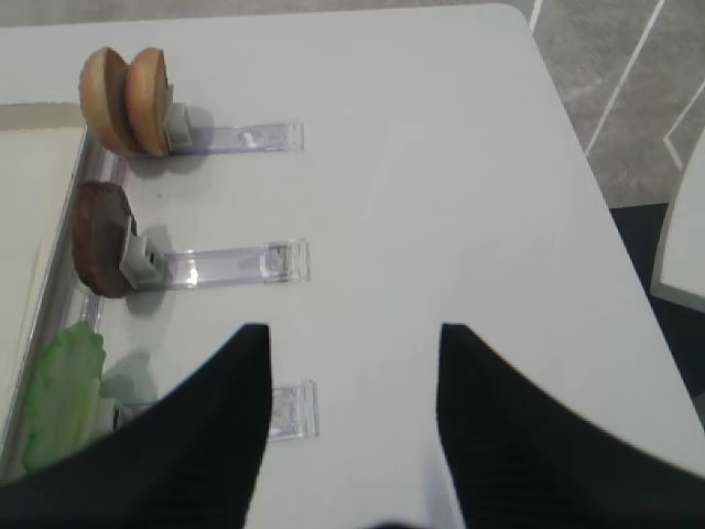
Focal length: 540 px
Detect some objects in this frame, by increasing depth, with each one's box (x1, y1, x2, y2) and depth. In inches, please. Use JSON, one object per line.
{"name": "green lettuce", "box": [22, 322, 106, 472], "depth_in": 12.0}
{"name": "brown burger patty", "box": [72, 182, 132, 298], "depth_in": 14.8}
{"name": "clear plastic rail", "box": [122, 380, 319, 441], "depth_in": 15.1}
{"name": "clear plastic rail", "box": [152, 239, 311, 290], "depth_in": 17.7}
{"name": "clear plastic rail", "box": [164, 104, 304, 155], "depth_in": 20.0}
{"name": "white tray", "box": [0, 104, 84, 469], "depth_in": 20.5}

